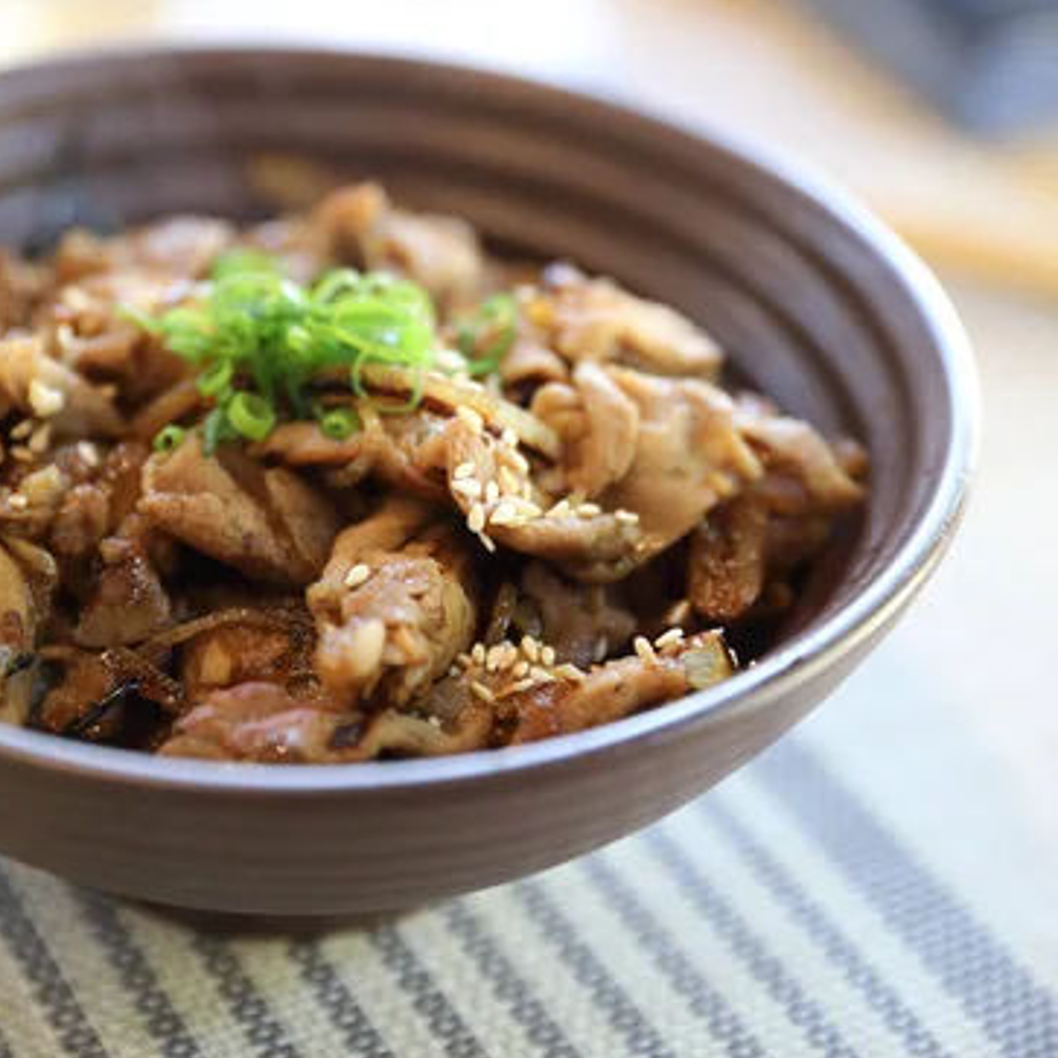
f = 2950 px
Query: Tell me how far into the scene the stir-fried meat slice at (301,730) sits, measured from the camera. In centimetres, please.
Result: 37.9 cm.
